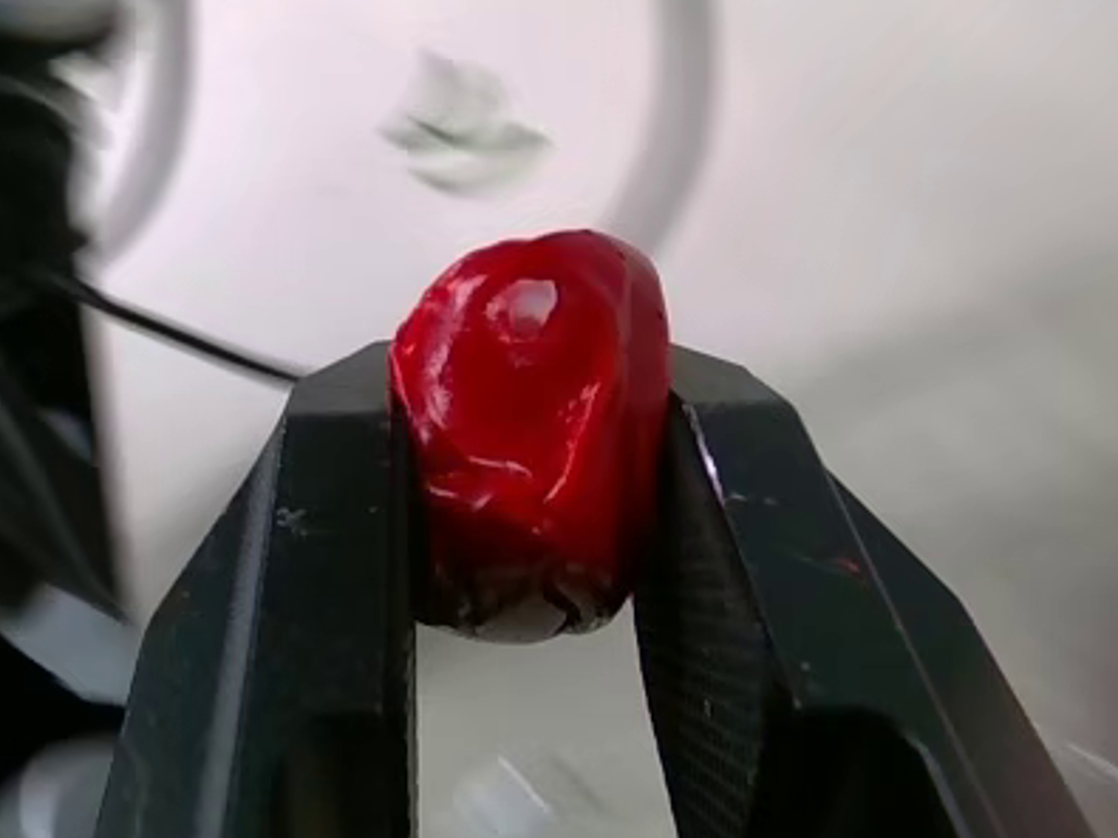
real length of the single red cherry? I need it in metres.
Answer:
~0.027 m.
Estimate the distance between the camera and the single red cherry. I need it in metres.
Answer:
~0.073 m.
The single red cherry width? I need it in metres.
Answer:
~0.017 m.
